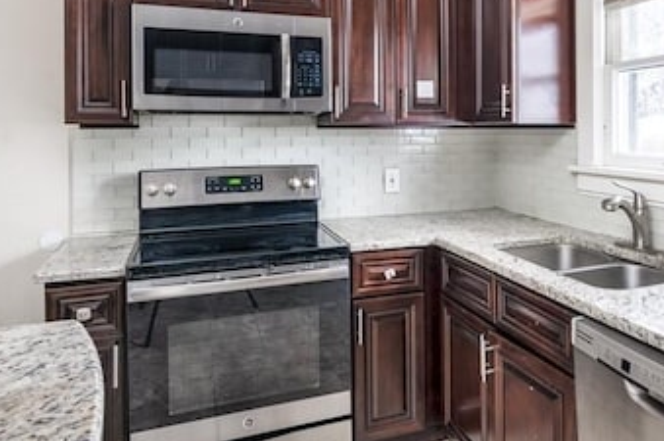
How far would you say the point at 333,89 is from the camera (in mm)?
2595

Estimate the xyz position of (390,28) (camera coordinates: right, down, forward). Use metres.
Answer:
(0.28, -0.90, 2.63)

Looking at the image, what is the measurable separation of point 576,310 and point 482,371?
677mm

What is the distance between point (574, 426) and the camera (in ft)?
5.33

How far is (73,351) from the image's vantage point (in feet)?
3.98

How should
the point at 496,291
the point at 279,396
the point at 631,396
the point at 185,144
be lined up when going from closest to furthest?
the point at 631,396
the point at 496,291
the point at 279,396
the point at 185,144

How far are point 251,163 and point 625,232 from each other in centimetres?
174

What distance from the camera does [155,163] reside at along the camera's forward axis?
2814 mm

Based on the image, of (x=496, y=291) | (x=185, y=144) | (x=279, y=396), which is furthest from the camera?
(x=185, y=144)

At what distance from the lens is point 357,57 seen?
2.61 metres

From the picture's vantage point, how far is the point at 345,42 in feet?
8.48

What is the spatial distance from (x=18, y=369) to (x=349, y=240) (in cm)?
145

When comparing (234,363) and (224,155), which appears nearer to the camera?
(234,363)

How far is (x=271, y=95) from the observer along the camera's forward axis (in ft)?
8.23

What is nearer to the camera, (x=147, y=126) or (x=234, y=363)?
(x=234, y=363)

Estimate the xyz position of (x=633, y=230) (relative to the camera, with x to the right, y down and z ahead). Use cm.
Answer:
(113, 4, 201)

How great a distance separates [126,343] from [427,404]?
1216mm

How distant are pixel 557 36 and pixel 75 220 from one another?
2255 millimetres

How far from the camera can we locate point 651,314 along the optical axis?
1.34 m

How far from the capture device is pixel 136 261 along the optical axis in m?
2.27

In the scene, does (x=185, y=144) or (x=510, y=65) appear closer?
(x=510, y=65)

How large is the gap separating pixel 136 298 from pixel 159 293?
76 mm

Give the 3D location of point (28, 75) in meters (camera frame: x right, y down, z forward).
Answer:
(-1.25, -0.63, 2.70)
